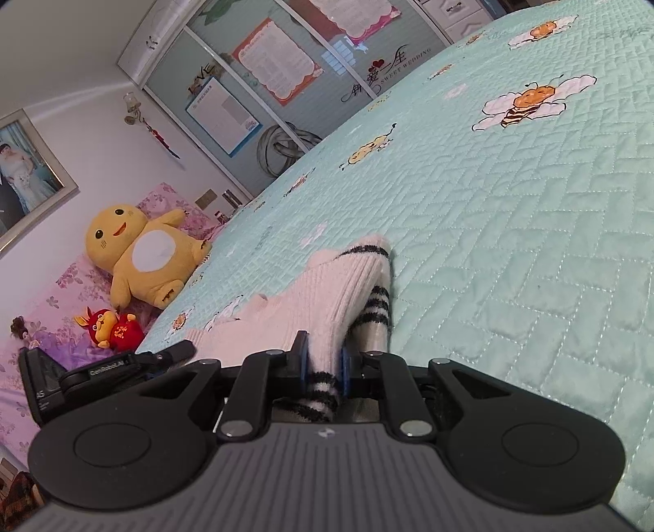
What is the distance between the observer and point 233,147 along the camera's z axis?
2307 millimetres

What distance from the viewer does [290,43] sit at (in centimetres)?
174.5

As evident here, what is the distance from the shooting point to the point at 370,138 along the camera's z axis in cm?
59.3

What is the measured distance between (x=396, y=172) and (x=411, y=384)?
0.994ft

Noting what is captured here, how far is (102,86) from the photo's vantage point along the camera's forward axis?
66.59 inches

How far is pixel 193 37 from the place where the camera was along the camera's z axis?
172.6cm

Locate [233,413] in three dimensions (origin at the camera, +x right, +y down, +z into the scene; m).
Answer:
(-0.021, 0.033, 0.061)

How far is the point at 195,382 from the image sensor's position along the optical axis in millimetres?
74

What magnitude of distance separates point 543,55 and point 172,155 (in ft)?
7.898

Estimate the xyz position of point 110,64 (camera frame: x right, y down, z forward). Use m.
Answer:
(-2.018, -1.887, 1.797)

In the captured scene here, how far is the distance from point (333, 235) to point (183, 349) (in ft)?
0.644

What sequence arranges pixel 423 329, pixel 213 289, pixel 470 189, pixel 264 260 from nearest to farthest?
pixel 423 329 → pixel 470 189 → pixel 264 260 → pixel 213 289

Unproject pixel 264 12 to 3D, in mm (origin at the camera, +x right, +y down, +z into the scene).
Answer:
(-459, -1839, 1595)

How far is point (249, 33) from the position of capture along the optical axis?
5.622 ft

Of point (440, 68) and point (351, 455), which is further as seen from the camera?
point (440, 68)

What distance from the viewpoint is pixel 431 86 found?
588mm

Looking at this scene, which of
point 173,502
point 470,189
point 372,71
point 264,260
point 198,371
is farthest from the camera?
point 372,71

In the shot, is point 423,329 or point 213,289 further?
point 213,289

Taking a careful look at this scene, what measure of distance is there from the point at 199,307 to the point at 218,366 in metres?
0.588

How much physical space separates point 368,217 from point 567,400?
259mm

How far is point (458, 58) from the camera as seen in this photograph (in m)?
0.640

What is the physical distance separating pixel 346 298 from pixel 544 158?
0.534 ft

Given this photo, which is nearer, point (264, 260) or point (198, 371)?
point (198, 371)
